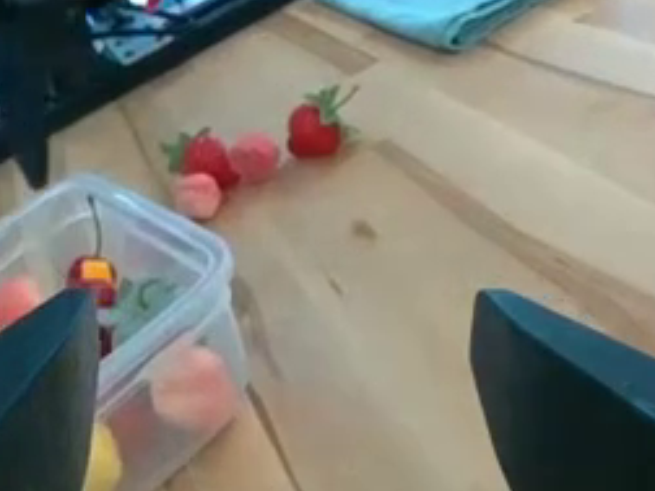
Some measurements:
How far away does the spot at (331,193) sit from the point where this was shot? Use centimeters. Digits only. 44.8
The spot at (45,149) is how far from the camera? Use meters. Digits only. 0.339
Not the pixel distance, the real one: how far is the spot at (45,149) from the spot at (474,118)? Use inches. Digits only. 8.9
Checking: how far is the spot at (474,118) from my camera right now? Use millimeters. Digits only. 456
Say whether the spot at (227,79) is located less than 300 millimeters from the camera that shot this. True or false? false
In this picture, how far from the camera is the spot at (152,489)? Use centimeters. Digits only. 31.8
